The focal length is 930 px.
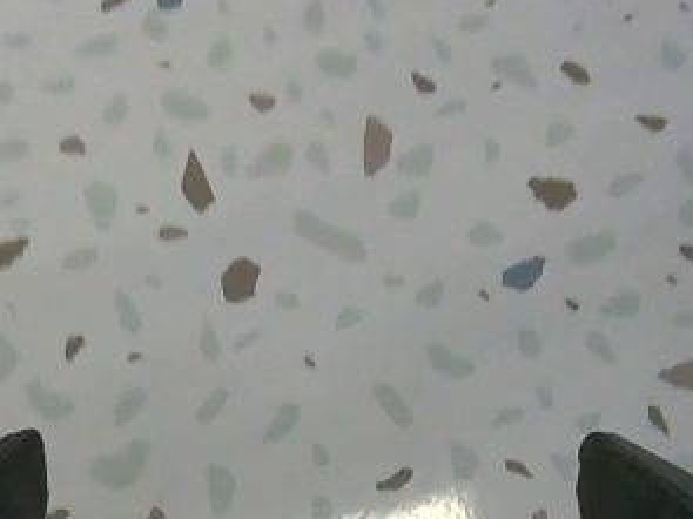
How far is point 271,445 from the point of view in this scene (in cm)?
33.2

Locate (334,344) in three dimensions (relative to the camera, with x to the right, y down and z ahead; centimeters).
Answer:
(-0.5, 3.2, 34.9)

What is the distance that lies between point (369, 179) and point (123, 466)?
149 mm

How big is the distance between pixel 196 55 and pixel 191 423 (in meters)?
0.158

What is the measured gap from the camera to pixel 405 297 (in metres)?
0.359

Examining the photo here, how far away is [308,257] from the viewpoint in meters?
0.363

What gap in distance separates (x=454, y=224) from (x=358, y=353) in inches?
2.65

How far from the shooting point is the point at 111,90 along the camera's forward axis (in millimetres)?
385

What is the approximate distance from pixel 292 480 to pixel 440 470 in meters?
0.054

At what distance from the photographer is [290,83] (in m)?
0.393

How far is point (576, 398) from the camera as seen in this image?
1.144 ft

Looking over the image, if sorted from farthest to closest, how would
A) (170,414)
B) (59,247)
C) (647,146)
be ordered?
1. (647,146)
2. (59,247)
3. (170,414)

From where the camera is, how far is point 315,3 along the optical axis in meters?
0.410

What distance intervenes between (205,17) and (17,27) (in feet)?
0.259

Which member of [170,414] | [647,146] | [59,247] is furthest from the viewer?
[647,146]

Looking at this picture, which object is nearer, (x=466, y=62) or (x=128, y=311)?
(x=128, y=311)

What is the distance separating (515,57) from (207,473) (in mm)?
219

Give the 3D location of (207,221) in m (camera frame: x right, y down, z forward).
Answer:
(-0.055, -0.014, 0.365)

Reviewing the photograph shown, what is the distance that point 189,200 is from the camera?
0.368 meters

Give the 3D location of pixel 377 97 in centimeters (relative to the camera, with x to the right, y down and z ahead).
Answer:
(1.2, -6.7, 39.4)

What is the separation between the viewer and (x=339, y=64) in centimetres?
39.9

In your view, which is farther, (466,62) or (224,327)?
(466,62)

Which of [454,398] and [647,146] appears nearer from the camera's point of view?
[454,398]
